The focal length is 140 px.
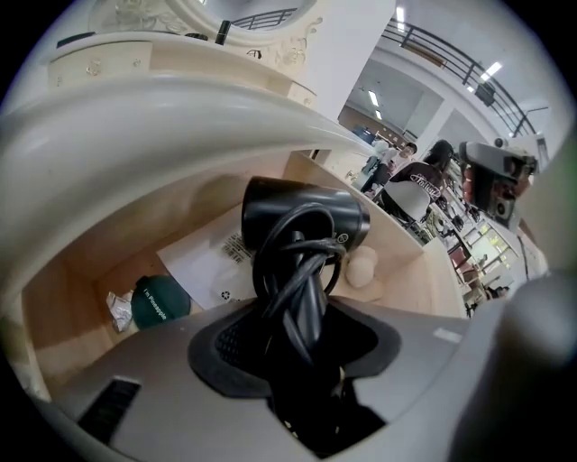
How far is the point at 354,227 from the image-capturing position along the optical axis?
0.119 m

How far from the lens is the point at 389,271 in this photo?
0.178 m

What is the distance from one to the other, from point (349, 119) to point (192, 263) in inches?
254.81

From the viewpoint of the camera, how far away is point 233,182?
0.512 ft

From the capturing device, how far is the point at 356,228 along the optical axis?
119 millimetres

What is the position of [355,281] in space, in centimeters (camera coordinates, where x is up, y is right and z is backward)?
(-6.5, 8.3, -16.0)

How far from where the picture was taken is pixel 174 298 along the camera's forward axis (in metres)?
0.087

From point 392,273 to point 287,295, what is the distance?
0.603 feet

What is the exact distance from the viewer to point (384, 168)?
1.624 m

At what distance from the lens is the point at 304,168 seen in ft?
0.668

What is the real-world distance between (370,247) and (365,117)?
6375 mm

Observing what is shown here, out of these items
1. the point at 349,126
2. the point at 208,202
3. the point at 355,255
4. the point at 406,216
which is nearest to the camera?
the point at 208,202

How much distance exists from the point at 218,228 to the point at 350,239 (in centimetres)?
14.3

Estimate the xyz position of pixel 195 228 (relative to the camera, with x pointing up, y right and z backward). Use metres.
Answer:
(0.002, -0.109, -0.137)

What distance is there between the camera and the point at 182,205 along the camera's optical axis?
116mm

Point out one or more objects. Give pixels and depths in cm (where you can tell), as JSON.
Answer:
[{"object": "barcoded paper", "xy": [211, 262], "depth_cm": 12.3}, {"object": "hair dryer", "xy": [302, 217]}, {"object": "green lid", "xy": [155, 302]}]

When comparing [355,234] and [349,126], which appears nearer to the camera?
[355,234]

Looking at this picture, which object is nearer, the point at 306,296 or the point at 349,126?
the point at 306,296
